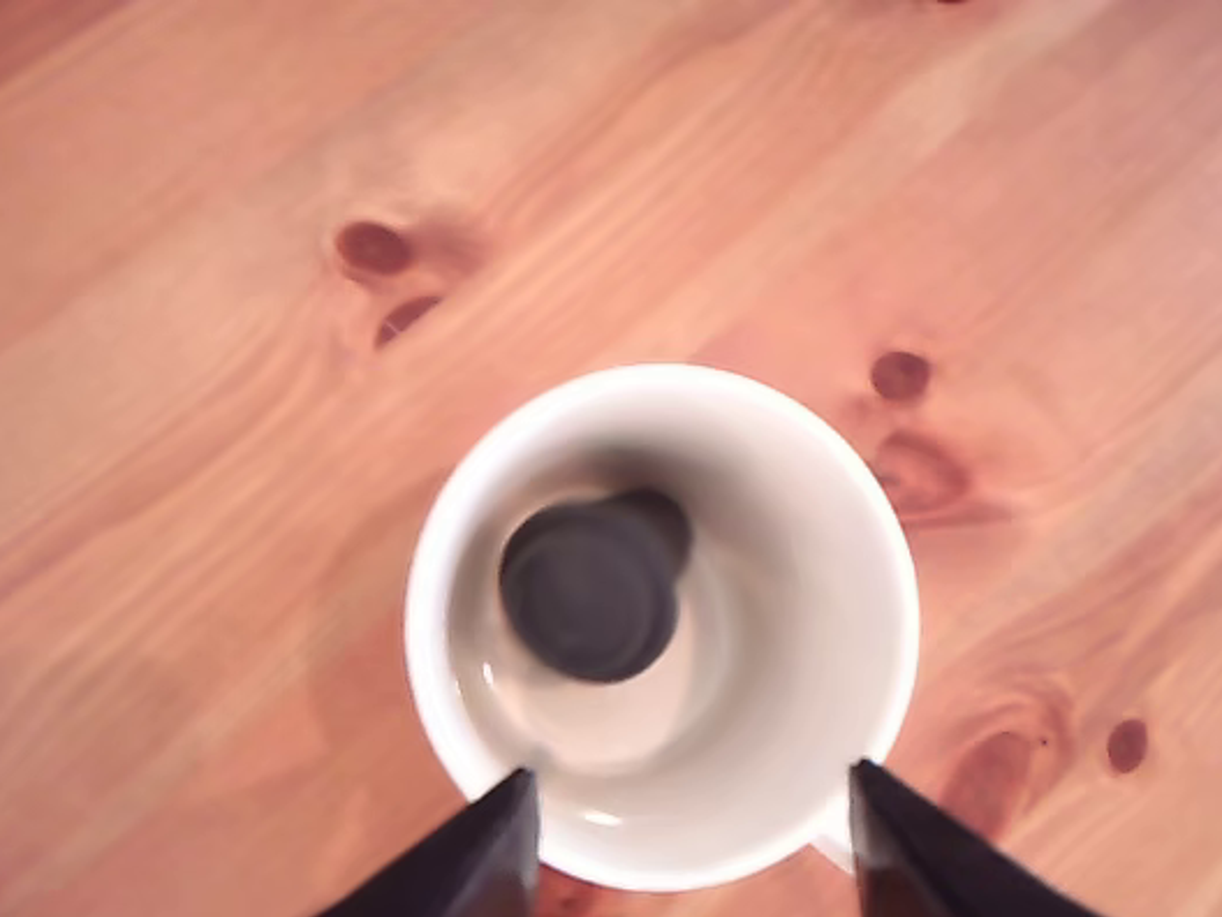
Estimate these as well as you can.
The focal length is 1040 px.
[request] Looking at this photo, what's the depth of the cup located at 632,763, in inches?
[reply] 10.0 inches
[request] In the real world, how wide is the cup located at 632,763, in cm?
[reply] 9.0 centimeters
